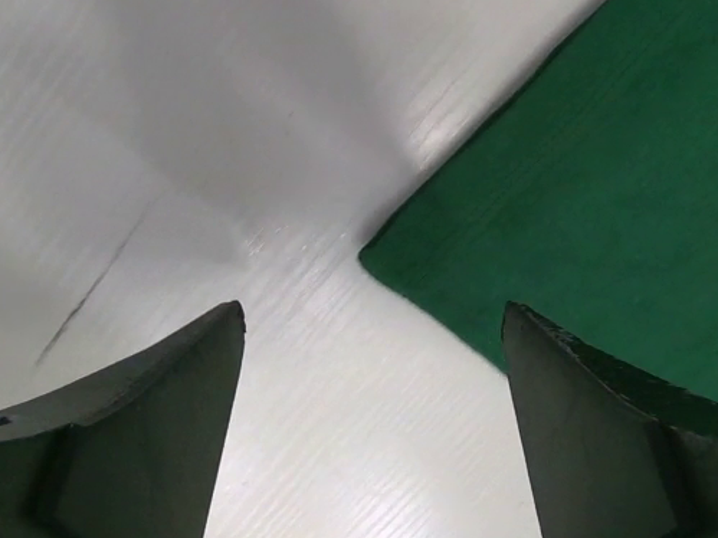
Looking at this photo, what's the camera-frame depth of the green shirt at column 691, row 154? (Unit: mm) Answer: Around 166 mm.
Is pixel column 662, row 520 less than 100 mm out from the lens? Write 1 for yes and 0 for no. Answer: 1
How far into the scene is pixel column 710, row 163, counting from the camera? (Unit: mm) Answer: Around 168 mm.
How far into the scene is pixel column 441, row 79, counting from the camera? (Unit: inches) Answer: 5.7 in, roughly.
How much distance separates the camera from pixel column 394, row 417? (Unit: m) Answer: Roughly 0.196 m.
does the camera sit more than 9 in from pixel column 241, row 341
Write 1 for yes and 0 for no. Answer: 0
